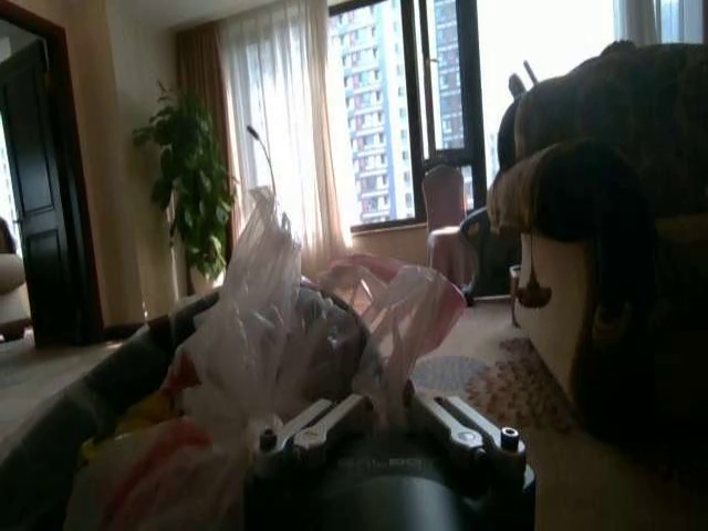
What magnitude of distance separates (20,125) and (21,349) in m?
1.596

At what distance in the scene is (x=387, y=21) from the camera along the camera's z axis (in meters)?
3.729

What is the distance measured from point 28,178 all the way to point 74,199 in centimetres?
56.4

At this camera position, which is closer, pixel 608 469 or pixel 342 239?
pixel 608 469

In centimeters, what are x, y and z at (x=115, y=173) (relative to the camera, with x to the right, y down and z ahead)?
(-216.8, -67.4, 319.7)

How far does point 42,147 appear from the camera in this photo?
3164mm

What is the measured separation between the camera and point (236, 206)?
3943 mm

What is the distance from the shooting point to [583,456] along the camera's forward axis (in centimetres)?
98.6

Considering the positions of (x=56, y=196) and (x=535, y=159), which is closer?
(x=535, y=159)

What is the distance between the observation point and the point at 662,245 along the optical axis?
3.178 feet

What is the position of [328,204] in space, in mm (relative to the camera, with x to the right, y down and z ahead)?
(-307, -542, 3761)

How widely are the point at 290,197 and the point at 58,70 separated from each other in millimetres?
2143

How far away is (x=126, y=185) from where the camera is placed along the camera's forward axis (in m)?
3.195

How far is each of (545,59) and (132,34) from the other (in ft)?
12.859

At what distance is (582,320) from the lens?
1.049 metres

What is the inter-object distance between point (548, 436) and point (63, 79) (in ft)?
13.379

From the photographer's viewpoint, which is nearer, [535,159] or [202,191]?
[535,159]

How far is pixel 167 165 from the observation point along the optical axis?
3.358m

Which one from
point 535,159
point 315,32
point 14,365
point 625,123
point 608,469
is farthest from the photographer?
point 315,32

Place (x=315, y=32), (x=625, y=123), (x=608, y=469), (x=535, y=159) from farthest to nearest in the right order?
(x=315, y=32) > (x=625, y=123) > (x=535, y=159) > (x=608, y=469)

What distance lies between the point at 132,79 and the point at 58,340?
6.496ft

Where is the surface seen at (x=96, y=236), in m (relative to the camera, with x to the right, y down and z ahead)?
(-2.412, -0.258, 3.298)

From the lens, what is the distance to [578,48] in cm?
334.8
